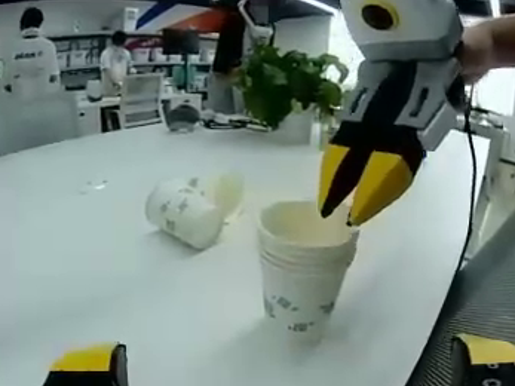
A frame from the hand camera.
Q: What is the direct line distance between the plant at 275,80 and the cup at 307,250? A rough figure will do.
A: Around 709 mm
Q: Out of the plant and the cup at 307,250, which one is the farther away?
A: The plant
Q: How far should the jaws open to grab the cup at 307,250? A rough figure will do.
A: Around 56 mm
